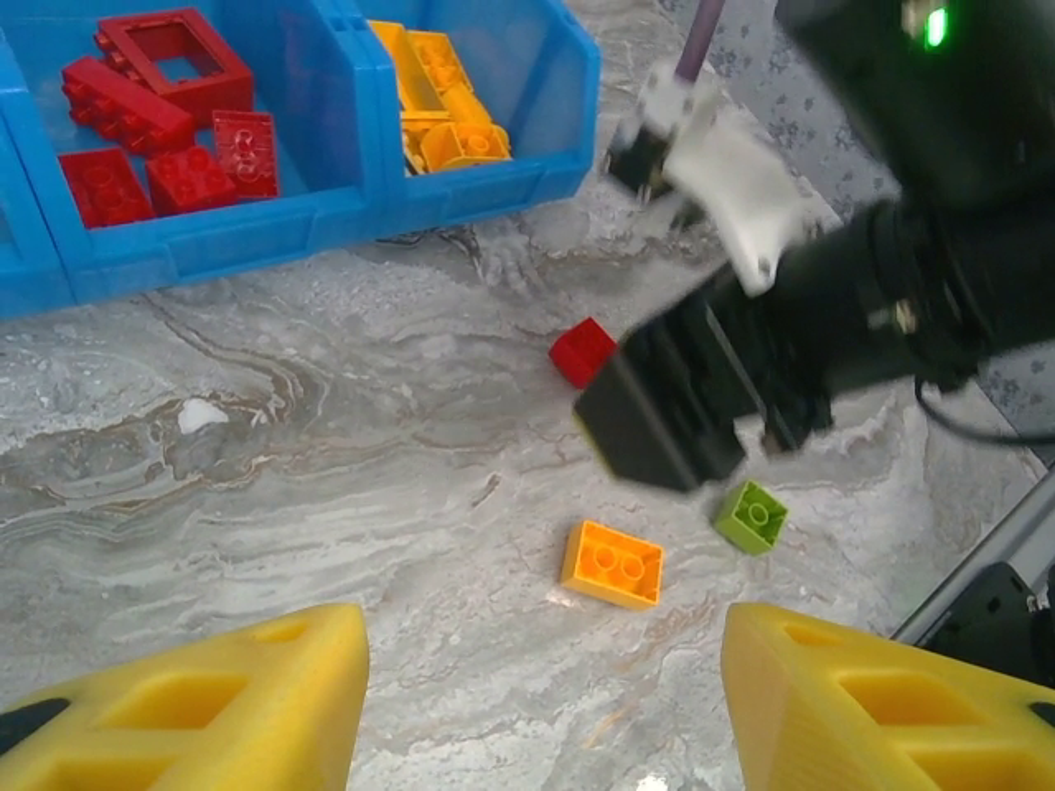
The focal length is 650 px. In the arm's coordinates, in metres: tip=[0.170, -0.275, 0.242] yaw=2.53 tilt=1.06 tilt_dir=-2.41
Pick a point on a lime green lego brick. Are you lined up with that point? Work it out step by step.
Lime green lego brick: pixel (752, 518)
Going straight down, the gripper lands at: (344, 747)
Error right in the image: about 0.212 m
Error up in the image: about 0.124 m
Image right, in the arm's axes = (cos(yaw), sin(yaw)) = (cos(2.53), sin(2.53)) = (-0.819, 0.574)
Image up, in the arm's axes = (-sin(yaw), cos(yaw)) = (-0.574, -0.819)
Move = error right * image right + error up * image up = 0.212 * (-0.819, 0.574) + 0.124 * (-0.574, -0.819) = (-0.245, 0.020) m
Target = tip + move = (0.170, -0.275) + (-0.245, 0.020) = (-0.075, -0.255) m
Length of the move = sqrt((-0.245)^2 + 0.020^2) = 0.246 m
Lined up (within 0.02 m)? 0.246 >= 0.02, so no
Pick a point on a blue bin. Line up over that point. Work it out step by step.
Blue bin: pixel (314, 53)
Going straight down, the gripper lands at: (344, 747)
Error right in the image: about -0.078 m
Error up in the image: about 0.312 m
Image right, in the arm's axes = (cos(yaw), sin(yaw)) = (cos(2.53), sin(2.53)) = (-0.819, 0.574)
Image up, in the arm's axes = (-sin(yaw), cos(yaw)) = (-0.574, -0.819)
Move = error right * image right + error up * image up = -0.078 * (-0.819, 0.574) + 0.312 * (-0.574, -0.819) = (-0.115, -0.300) m
Target = tip + move = (0.170, -0.275) + (-0.115, -0.300) = (0.055, -0.575) m
Length of the move = sqrt((-0.115)^2 + (-0.300)^2) = 0.321 m
Lined up before moving (within 0.02 m)? 0.321 >= 0.02, so no
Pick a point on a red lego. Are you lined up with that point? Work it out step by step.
Red lego: pixel (122, 111)
Going straight down, the gripper lands at: (344, 747)
Error right in the image: about -0.170 m
Error up in the image: about 0.295 m
Image right, in the arm's axes = (cos(yaw), sin(yaw)) = (cos(2.53), sin(2.53)) = (-0.819, 0.574)
Image up, in the arm's axes = (-sin(yaw), cos(yaw)) = (-0.574, -0.819)
Move = error right * image right + error up * image up = -0.170 * (-0.819, 0.574) + 0.295 * (-0.574, -0.819) = (-0.030, -0.339) m
Target = tip + move = (0.170, -0.275) + (-0.030, -0.339) = (0.140, -0.614) m
Length of the move = sqrt((-0.030)^2 + (-0.339)^2) = 0.340 m
Lined up (within 0.02 m)? 0.340 >= 0.02, so no
